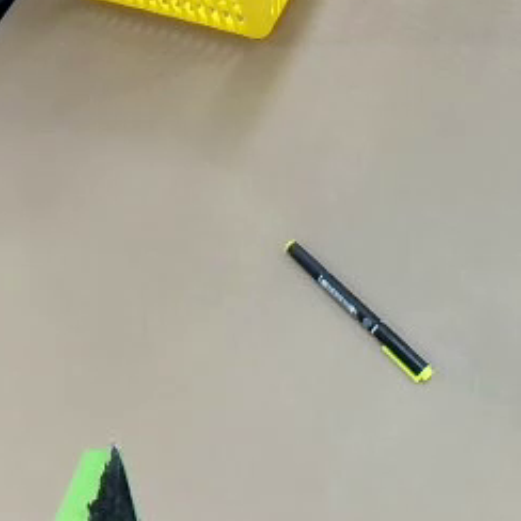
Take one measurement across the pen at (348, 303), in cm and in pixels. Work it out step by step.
Physical span ≈ 13.4 cm
Edges: (286, 245), (428, 378)
Span in pixels = √((428 - 286)² + (378 - 245)²) = 195 px
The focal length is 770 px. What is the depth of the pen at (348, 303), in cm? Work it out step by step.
Depth = focal length · physical span / span in pixels = 770 · 13.4 / 195 = 52.9 cm
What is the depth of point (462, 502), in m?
0.459
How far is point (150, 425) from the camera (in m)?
0.497
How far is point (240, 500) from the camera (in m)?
0.471
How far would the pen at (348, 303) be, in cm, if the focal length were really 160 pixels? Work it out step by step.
Depth = focal length · physical span / span in pixels = 160 · 13.4 / 195 = 11.0 cm
